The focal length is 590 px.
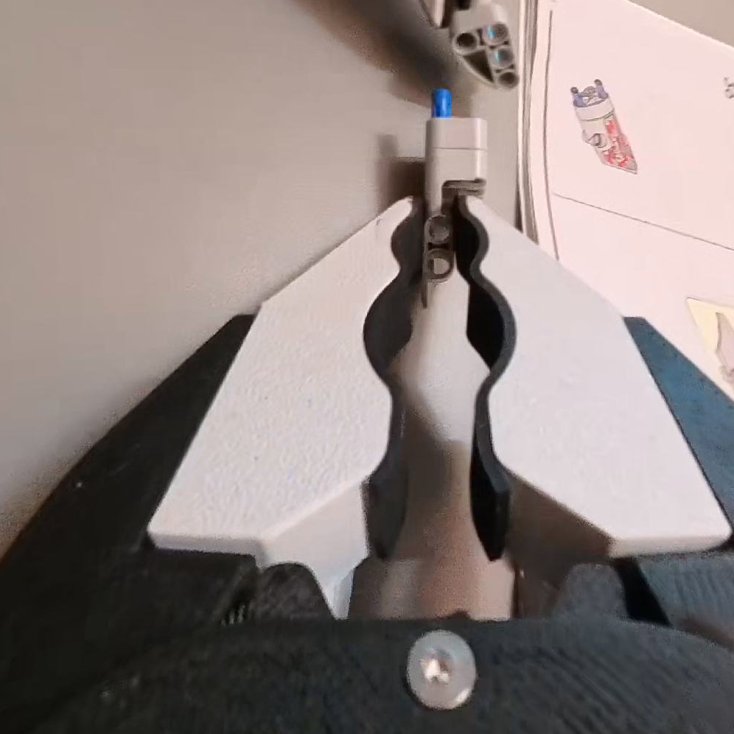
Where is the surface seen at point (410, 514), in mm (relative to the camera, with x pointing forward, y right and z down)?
(146, 12, 31)

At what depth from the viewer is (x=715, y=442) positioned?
2.84 inches

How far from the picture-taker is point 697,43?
7.92 inches

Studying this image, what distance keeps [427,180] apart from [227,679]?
0.110 m

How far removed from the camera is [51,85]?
13.1cm

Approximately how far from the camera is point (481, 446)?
7.5 cm

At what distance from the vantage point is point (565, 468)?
0.235 feet

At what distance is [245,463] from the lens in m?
0.077

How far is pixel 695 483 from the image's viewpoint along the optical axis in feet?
0.225

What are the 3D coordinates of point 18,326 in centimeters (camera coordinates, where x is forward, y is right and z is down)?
(12.6, -6.6, -1.0)

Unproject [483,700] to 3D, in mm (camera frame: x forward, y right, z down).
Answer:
(53, 10, 26)

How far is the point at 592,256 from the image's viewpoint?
0.163m

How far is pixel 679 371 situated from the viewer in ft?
0.266
